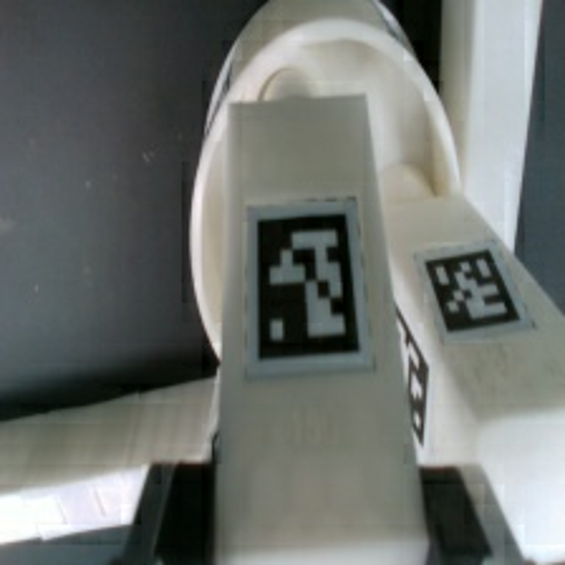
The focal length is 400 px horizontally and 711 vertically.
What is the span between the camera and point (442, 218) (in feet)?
0.458

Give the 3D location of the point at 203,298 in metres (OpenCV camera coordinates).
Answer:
(-0.033, 0.005, 0.156)

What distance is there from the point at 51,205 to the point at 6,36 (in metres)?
0.042

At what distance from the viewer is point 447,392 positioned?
0.108 metres

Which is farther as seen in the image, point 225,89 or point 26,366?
point 26,366

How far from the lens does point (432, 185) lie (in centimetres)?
15.8

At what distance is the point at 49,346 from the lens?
0.202 meters

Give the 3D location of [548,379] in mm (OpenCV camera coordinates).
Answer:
(66, 14, 101)

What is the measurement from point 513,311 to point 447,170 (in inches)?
1.68

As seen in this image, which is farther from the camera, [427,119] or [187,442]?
[187,442]

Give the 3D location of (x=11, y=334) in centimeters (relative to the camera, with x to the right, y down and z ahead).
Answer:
(-13.7, 1.6, 19.9)

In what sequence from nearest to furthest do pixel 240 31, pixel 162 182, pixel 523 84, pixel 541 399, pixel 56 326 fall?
1. pixel 541 399
2. pixel 523 84
3. pixel 240 31
4. pixel 162 182
5. pixel 56 326

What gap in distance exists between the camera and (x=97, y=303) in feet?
0.636

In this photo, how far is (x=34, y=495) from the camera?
0.191 m

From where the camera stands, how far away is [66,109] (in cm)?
16.3

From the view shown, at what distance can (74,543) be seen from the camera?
24.8 cm

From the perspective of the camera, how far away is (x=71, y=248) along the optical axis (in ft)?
0.603

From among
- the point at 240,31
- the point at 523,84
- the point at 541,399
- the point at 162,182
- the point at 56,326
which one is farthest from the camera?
the point at 56,326

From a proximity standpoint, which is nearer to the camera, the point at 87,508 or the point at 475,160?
the point at 475,160

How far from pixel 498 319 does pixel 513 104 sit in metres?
0.046

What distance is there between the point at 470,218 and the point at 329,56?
6.0cm

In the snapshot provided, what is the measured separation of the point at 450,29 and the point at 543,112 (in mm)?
55

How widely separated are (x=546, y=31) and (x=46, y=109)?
0.656ft
